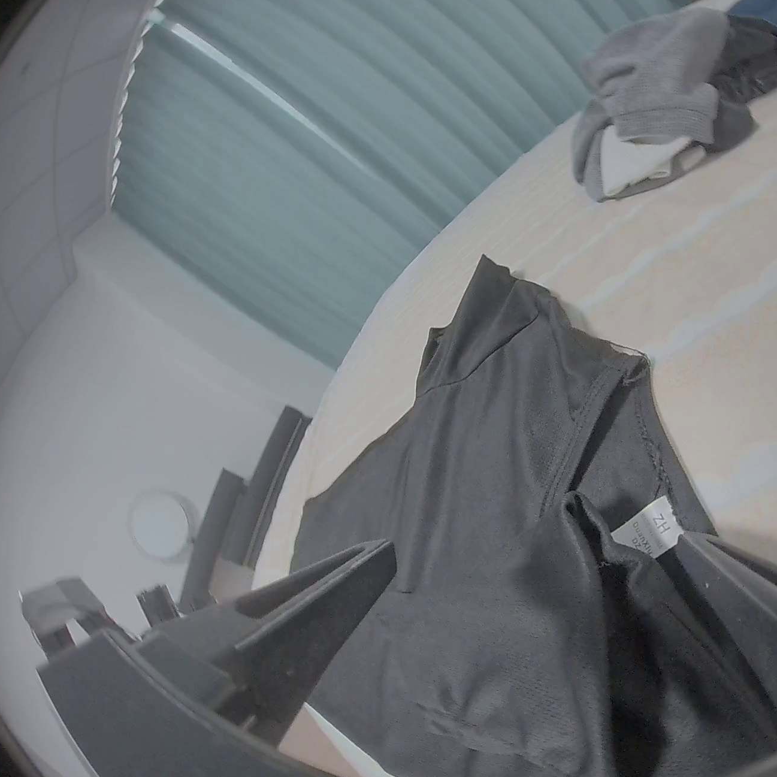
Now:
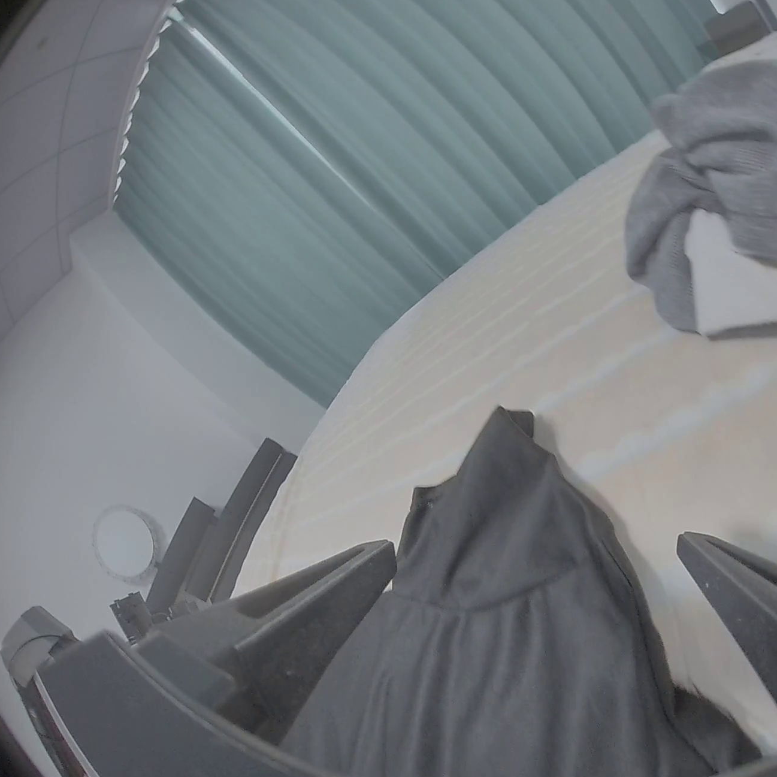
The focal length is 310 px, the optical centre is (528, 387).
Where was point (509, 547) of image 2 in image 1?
[491, 329]
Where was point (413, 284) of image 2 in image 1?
[409, 241]
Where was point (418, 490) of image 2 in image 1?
[432, 330]
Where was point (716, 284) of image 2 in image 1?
[612, 163]
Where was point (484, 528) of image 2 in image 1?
[476, 326]
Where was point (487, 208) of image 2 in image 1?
[477, 160]
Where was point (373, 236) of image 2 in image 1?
[371, 199]
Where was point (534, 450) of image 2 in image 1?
[508, 277]
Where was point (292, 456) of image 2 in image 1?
[310, 419]
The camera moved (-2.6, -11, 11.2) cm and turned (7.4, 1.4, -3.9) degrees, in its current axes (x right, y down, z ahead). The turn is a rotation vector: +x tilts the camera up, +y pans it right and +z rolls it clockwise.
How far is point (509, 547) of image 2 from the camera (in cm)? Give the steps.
Match in image 1: (491, 329)
Lens distortion: too large to triangulate
Depth by eye ≈ 16.5 cm
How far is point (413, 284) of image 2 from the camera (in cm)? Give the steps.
Match in image 1: (409, 241)
Lens distortion: too large to triangulate
Depth by eye ≈ 147.4 cm
